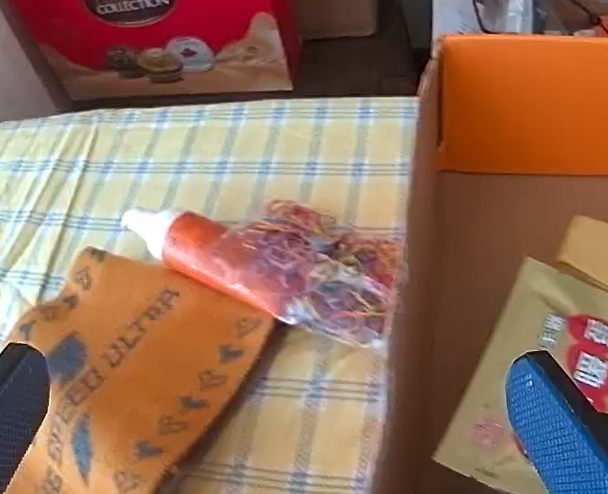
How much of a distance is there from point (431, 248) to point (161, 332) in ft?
0.460

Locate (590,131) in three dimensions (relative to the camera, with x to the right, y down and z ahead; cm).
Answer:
(16.1, -6.0, 27.6)

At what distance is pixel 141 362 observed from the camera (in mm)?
263

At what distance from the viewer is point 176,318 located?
0.283 metres

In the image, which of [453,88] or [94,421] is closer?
[94,421]

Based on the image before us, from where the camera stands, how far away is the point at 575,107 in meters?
0.266

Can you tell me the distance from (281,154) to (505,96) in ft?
0.487

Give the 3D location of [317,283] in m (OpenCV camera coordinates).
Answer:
(0.006, 0.018, 0.266)

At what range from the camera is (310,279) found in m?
0.268

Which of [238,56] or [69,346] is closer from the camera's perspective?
[69,346]

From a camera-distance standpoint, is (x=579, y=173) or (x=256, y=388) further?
(x=579, y=173)

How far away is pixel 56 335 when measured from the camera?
0.888 ft

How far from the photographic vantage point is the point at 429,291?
255mm

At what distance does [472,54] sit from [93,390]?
0.248 meters

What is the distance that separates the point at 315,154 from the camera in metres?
0.350

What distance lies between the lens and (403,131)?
348 mm

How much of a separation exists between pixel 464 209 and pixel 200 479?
7.93 inches

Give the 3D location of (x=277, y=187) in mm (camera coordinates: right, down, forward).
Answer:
(-16, -36, 341)

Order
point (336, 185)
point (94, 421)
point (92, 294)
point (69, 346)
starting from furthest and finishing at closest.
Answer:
point (336, 185)
point (92, 294)
point (69, 346)
point (94, 421)

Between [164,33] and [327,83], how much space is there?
0.202m

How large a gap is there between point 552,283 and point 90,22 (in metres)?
0.589

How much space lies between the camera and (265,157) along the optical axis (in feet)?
1.169

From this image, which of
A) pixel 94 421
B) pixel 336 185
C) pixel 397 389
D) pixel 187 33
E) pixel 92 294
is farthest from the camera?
pixel 187 33
